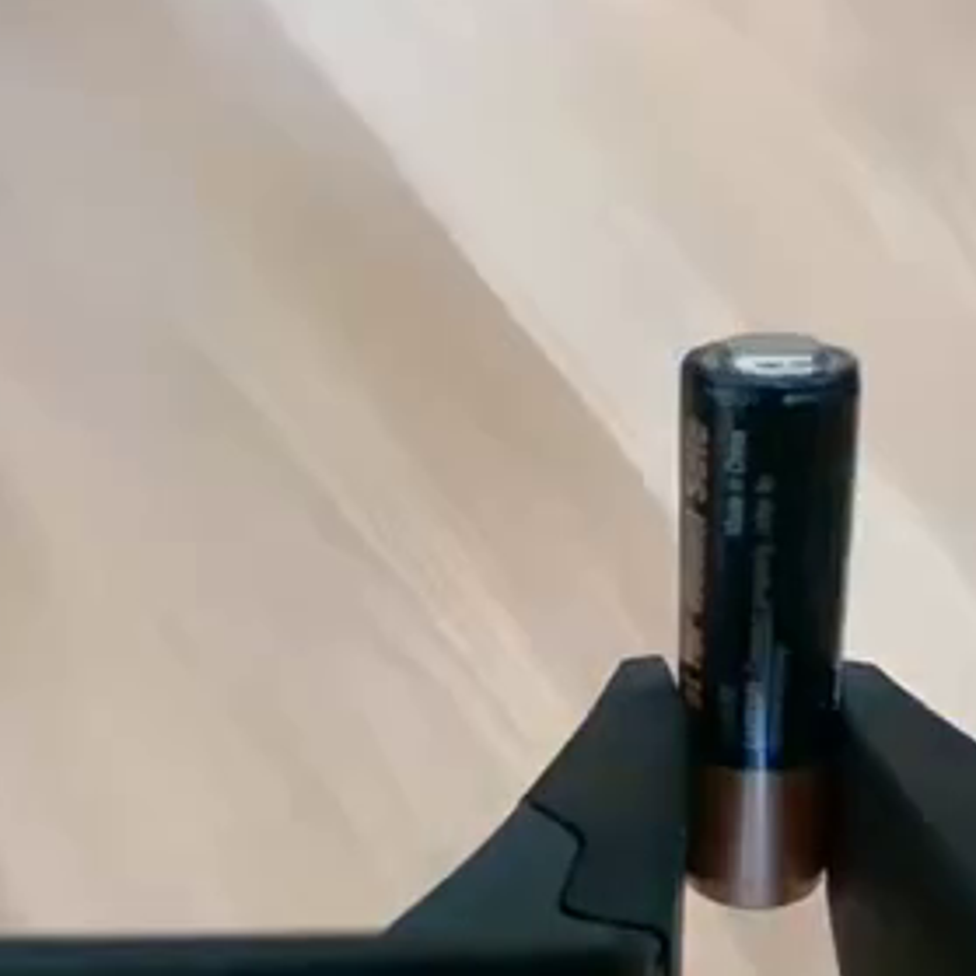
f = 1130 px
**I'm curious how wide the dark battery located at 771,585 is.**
1.2 cm

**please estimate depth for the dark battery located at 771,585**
8.6 cm

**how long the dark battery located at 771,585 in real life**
4.6 cm

